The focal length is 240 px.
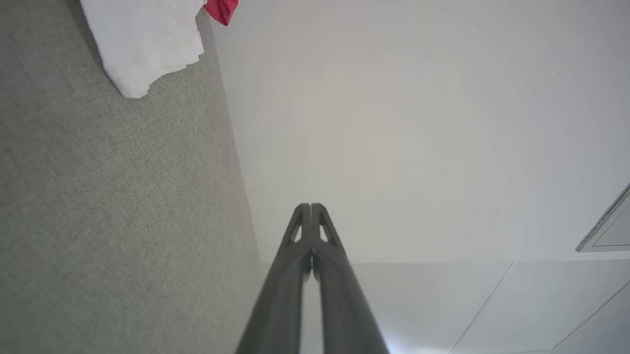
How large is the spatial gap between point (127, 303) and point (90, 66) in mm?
154

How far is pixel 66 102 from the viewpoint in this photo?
124 mm

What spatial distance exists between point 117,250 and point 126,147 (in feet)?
0.225

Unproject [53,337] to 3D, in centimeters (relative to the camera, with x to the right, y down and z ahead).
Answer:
(-13.4, 8.8, 11.4)

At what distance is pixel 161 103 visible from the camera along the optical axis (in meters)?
0.198

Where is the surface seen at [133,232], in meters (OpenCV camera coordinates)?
(-0.125, 0.045, 0.165)

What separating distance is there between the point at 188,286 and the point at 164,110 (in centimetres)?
16.3

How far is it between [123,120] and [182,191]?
0.273ft

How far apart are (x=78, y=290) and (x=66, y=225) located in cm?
3.8

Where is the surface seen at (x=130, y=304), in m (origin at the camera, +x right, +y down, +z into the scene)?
(-0.126, 0.095, 0.161)

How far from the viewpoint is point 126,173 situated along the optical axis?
0.161m

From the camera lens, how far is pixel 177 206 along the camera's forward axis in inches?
8.44

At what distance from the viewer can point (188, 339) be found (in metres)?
0.223

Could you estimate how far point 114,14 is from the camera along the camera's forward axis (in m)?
0.138

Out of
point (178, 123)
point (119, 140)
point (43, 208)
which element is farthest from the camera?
point (178, 123)

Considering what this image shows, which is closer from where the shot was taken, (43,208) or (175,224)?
(43,208)

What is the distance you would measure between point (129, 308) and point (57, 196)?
92 millimetres

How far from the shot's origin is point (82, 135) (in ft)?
0.435

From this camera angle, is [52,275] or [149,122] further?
[149,122]

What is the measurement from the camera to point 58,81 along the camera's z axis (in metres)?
0.119

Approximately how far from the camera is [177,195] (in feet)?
0.700

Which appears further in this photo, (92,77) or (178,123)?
(178,123)

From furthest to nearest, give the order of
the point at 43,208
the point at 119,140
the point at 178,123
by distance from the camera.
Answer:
the point at 178,123 → the point at 119,140 → the point at 43,208
